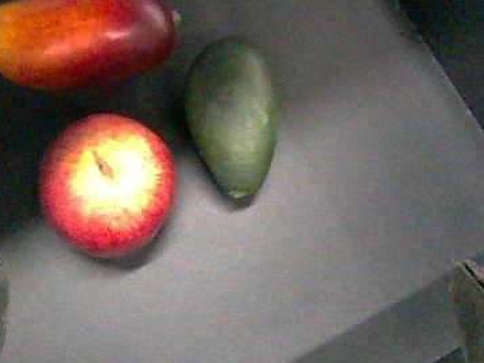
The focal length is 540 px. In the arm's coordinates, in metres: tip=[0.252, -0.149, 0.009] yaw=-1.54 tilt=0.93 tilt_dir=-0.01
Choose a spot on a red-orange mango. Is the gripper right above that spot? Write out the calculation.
Red-orange mango: at (77, 30)
Spot straight below the gripper: (172, 353)
Offset right in the picture ~ -0.064 m
Offset up in the picture ~ 0.177 m
Picture right, in the arm's axes = (cos(yaw), sin(yaw)) = (cos(-1.54), sin(-1.54)) = (0.031, -1.000)
Picture up, in the arm's axes = (-sin(yaw), cos(yaw)) = (1.000, 0.031)
Move = offset right * picture right + offset up * picture up = -0.064 * (0.031, -1.000) + 0.177 * (1.000, 0.031) = (0.175, 0.069) m
Goal = tip + move = (0.252, -0.149) + (0.175, 0.069) = (0.427, -0.080) m
Distance to move = sqrt(0.175**2 + 0.069**2) = 0.188 m
Lined up (within 0.02 m)? 0.188 >= 0.02, so no
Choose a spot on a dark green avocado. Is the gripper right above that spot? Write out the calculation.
Dark green avocado: at (233, 112)
Spot straight below the gripper: (172, 353)
Offset right in the picture ~ 0.032 m
Offset up in the picture ~ 0.135 m
Picture right, in the arm's axes = (cos(yaw), sin(yaw)) = (cos(-1.54), sin(-1.54)) = (0.031, -1.000)
Picture up, in the arm's axes = (-sin(yaw), cos(yaw)) = (1.000, 0.031)
Move = offset right * picture right + offset up * picture up = 0.032 * (0.031, -1.000) + 0.135 * (1.000, 0.031) = (0.136, -0.028) m
Goal = tip + move = (0.252, -0.149) + (0.136, -0.028) = (0.388, -0.177) m
Distance to move = sqrt(0.136**2 + (-0.028)**2) = 0.139 m
Lined up (within 0.02 m)? 0.139 >= 0.02, so no
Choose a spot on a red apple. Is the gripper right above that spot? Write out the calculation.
Red apple: at (105, 184)
Spot straight below the gripper: (172, 353)
Offset right in the picture ~ -0.039 m
Offset up in the picture ~ 0.076 m
Picture right, in the arm's axes = (cos(yaw), sin(yaw)) = (cos(-1.54), sin(-1.54)) = (0.031, -1.000)
Picture up, in the arm's axes = (-sin(yaw), cos(yaw)) = (1.000, 0.031)
Move = offset right * picture right + offset up * picture up = -0.039 * (0.031, -1.000) + 0.076 * (1.000, 0.031) = (0.075, 0.041) m
Goal = tip + move = (0.252, -0.149) + (0.075, 0.041) = (0.327, -0.108) m
Distance to move = sqrt(0.075**2 + 0.041**2) = 0.085 m
Lined up (within 0.02 m)? 0.085 >= 0.02, so no
